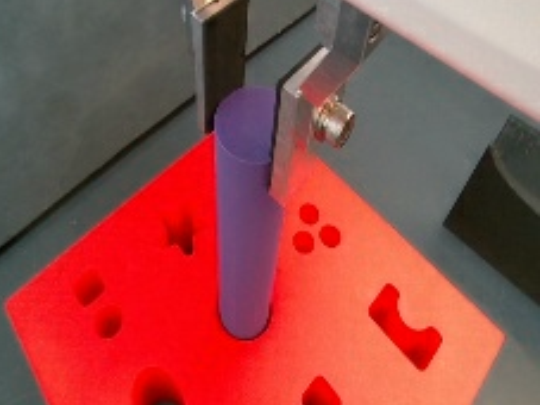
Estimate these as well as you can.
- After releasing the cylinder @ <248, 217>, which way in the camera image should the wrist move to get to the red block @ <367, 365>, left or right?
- Right
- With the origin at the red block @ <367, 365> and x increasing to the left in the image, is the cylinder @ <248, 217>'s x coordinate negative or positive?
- Positive
